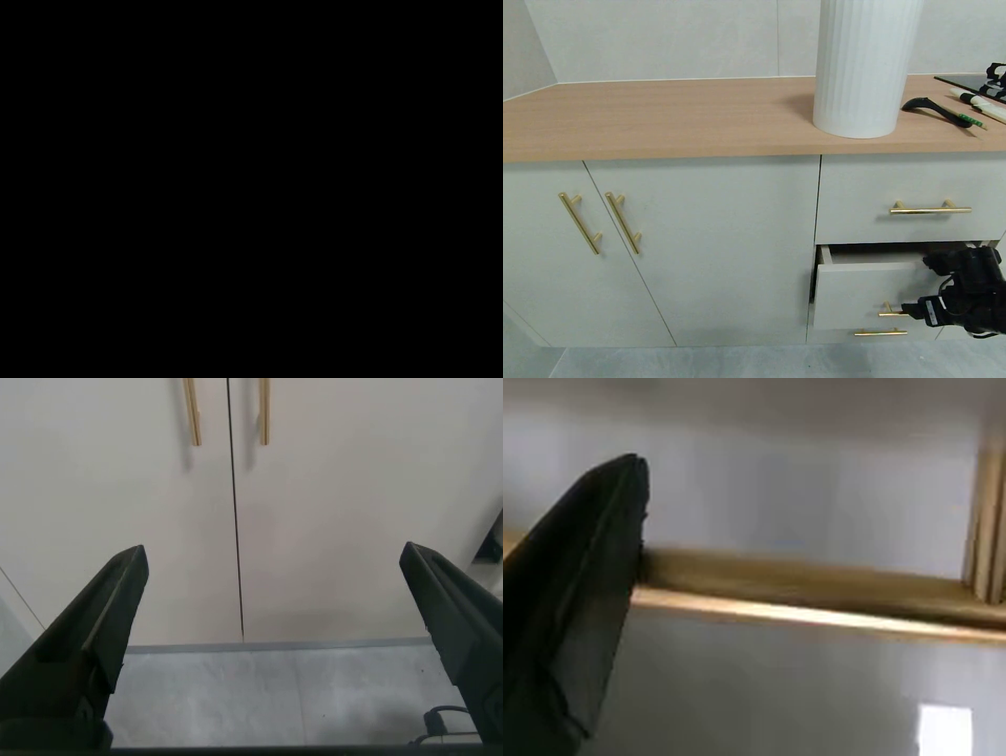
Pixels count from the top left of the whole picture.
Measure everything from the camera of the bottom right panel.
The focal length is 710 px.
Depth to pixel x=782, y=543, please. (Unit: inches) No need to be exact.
20 inches.
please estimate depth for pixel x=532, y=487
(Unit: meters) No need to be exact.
0.53 meters.
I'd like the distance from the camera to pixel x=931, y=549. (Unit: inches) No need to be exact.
20 inches.
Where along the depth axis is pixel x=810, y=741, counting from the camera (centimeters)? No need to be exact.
56 centimeters.
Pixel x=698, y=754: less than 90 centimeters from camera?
Yes.
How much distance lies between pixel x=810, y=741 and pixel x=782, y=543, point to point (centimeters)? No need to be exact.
16 centimeters.
